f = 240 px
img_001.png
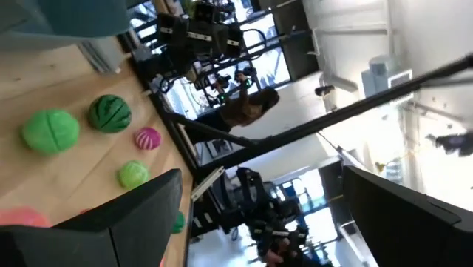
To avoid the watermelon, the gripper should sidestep right.
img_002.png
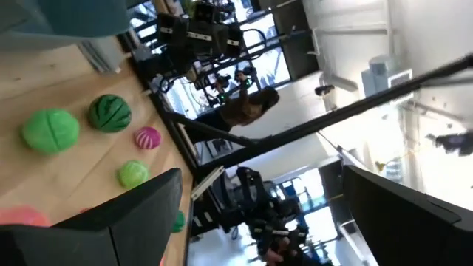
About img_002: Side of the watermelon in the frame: left.
